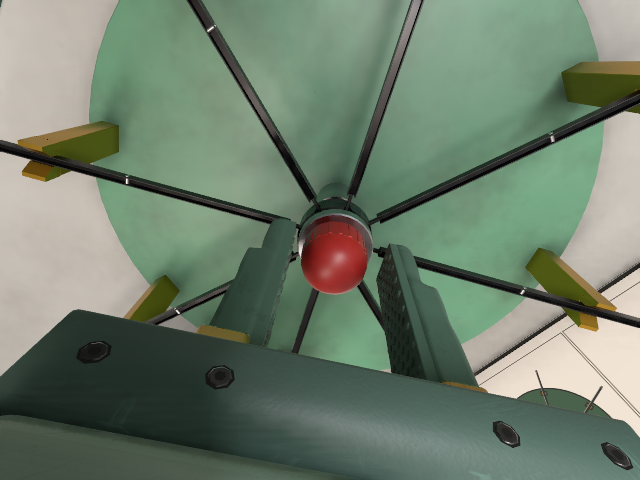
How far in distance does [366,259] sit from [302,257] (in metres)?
0.027

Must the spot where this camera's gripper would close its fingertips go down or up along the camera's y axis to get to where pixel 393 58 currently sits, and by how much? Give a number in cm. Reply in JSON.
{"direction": "up", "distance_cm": 7.3}

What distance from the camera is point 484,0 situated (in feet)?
0.522

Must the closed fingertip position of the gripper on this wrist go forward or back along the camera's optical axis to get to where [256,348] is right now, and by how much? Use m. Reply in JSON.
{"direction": "back", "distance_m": 0.089}

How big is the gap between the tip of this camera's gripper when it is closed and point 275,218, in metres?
0.033

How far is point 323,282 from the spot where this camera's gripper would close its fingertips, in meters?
0.021

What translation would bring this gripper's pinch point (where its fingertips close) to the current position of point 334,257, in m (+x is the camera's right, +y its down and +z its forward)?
(-0.002, 0.002, -0.020)

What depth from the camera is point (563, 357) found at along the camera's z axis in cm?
24.0

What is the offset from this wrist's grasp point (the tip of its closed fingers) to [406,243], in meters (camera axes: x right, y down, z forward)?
(0.048, -0.003, 0.067)

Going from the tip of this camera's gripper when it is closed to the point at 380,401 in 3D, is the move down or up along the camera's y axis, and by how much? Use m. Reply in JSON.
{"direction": "down", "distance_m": 0.023}

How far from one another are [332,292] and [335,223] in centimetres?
2.9

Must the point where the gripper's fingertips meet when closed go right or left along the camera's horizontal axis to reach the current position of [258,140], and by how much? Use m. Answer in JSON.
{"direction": "left", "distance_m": 0.043}

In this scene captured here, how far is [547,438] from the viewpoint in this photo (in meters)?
0.060

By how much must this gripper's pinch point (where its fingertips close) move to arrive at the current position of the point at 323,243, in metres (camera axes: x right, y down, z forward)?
(-0.007, -0.004, -0.018)

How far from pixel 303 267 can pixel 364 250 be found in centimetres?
2.6

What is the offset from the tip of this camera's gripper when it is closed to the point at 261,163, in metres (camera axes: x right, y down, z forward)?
(-0.043, -0.050, 0.048)

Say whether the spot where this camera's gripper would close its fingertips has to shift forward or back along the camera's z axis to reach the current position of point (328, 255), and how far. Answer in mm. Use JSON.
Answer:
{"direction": "back", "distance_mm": 20}

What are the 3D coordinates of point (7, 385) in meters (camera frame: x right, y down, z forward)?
(-0.044, 0.021, 0.048)

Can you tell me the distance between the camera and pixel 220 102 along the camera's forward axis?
18.6cm

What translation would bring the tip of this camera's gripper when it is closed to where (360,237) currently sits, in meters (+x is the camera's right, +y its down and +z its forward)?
(0.009, -0.006, -0.006)
